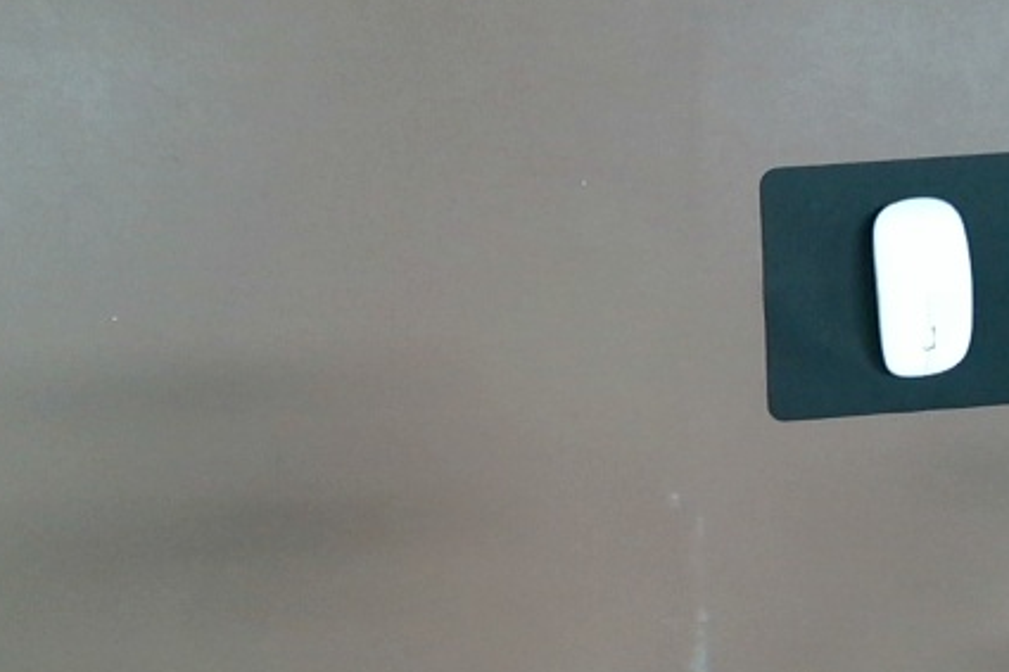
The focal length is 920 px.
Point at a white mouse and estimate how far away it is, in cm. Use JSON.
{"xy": [924, 298], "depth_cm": 57.0}
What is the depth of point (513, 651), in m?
0.624
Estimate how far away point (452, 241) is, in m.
0.573
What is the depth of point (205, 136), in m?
0.558
